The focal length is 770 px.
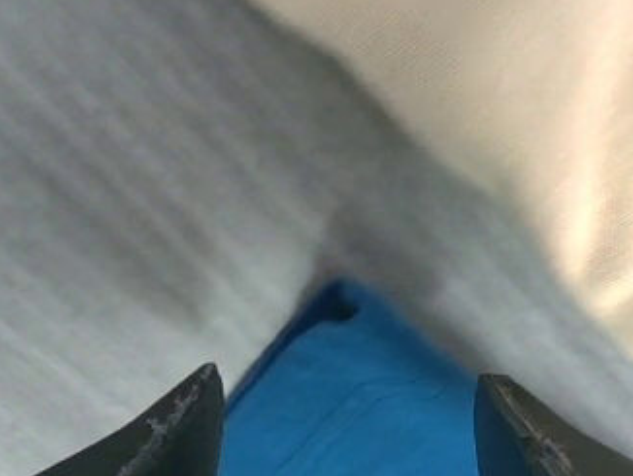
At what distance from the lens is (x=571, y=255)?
14.1cm

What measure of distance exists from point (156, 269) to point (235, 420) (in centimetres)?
4.1

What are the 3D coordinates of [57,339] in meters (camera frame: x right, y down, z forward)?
(-0.053, 0.021, 0.160)

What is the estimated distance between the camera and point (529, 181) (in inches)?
5.21

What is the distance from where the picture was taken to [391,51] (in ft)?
0.410

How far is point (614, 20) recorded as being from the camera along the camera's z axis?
12.2cm

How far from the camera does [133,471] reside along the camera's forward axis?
93 mm

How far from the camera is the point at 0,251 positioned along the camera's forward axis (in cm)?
15.1

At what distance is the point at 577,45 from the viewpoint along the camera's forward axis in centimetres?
12.4

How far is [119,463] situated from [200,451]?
0.032 metres

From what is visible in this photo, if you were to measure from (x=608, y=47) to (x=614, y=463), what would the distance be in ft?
0.223

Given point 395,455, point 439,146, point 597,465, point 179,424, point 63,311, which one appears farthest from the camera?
point 395,455

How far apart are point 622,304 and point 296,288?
6.6 centimetres

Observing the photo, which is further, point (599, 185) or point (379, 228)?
point (379, 228)

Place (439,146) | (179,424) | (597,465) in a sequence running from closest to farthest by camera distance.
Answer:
(597,465) < (179,424) < (439,146)

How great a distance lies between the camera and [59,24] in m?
0.138

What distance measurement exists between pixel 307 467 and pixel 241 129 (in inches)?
3.25

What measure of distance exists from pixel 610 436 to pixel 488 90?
4.28 inches

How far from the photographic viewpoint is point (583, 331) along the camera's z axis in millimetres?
175

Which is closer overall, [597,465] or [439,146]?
[597,465]

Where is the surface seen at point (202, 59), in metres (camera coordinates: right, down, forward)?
(-0.020, -0.032, 0.143)

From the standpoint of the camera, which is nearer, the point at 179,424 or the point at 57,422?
the point at 179,424

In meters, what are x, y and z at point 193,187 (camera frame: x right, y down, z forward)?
(-0.024, -0.010, 0.151)
